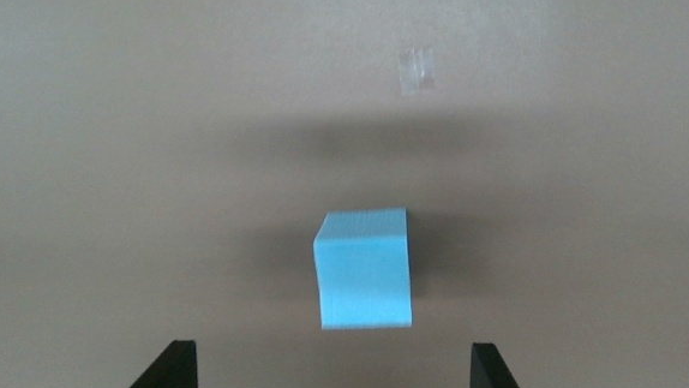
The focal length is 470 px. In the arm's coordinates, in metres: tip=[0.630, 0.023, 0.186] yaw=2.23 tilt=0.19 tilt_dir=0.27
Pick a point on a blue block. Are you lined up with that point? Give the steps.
Blue block: pixel (359, 245)
Going straight down, the gripper lands at: (369, 193)
Gap right in the picture ≈ -0.003 m
Gap up in the picture ≈ -0.015 m
Picture right, in the arm's axes = (cos(yaw), sin(yaw)) = (cos(2.23), sin(2.23)) = (-0.612, 0.790)
Picture up, in the arm's axes = (-sin(yaw), cos(yaw)) = (-0.790, -0.612)
Move = gap right × picture right + gap up × picture up = -0.003 × (-0.612, 0.790) + (-0.015) × (-0.790, -0.612) = (0.014, 0.007) m
Target = tip + move = (0.630, 0.023) + (0.014, 0.007) = (0.644, 0.030) m
Length of the move = √(0.014² + 0.007²) = 0.016 m
Lined up (within 0.02 m)? 0.016 < 0.02, so yes
